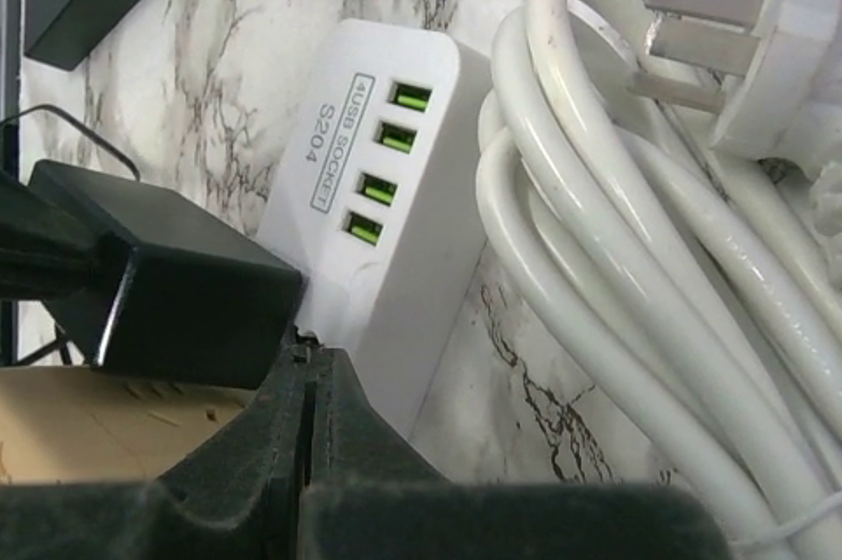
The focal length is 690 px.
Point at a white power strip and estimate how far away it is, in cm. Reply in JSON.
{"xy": [371, 212], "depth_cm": 15.6}
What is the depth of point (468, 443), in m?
0.167
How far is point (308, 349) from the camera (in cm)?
14.0
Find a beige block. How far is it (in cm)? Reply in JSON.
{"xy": [34, 426], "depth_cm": 13.0}
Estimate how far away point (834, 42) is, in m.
0.100
